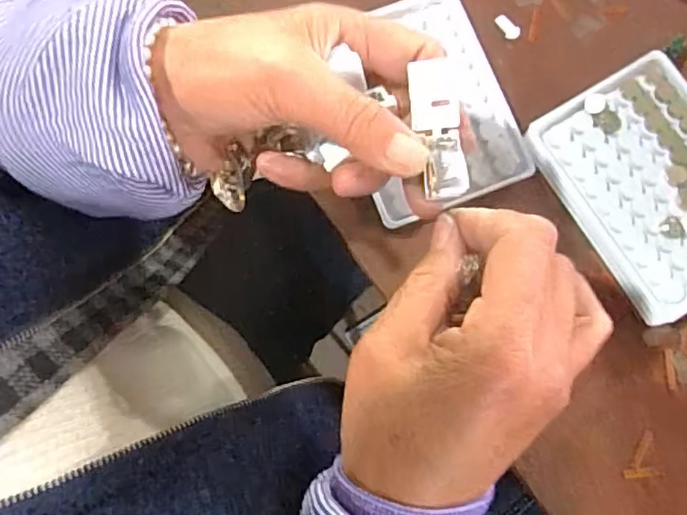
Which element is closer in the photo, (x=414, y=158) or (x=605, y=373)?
(x=414, y=158)

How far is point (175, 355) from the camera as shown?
14.04 inches

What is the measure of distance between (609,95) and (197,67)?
23.1 cm

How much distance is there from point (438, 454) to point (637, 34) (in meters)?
0.297

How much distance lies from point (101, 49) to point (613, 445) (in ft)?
1.023

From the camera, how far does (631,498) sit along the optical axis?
0.306 meters

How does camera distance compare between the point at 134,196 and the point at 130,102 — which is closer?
the point at 130,102

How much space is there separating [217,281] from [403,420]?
0.983 feet

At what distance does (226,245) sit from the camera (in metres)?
0.474

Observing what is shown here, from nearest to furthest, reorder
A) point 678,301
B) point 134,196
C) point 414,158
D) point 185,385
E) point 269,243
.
point 414,158 → point 134,196 → point 678,301 → point 185,385 → point 269,243

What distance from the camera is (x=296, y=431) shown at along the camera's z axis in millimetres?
293

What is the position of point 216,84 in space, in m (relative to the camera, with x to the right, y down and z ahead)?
(-0.049, -0.067, 0.233)

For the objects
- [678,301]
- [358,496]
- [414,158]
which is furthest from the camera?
[678,301]

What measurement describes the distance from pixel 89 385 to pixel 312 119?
156mm

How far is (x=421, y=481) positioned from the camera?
0.201 meters

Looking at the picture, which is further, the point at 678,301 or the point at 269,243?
the point at 269,243

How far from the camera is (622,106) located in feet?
1.072

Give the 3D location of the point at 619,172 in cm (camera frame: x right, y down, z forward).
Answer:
(15.5, -4.8, 32.1)

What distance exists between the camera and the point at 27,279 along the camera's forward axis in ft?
0.816

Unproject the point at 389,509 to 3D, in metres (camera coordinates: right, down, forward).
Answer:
(0.016, 0.088, 0.205)

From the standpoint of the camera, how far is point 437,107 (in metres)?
0.239

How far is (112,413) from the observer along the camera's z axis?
0.907 feet

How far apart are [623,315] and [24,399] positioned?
295mm
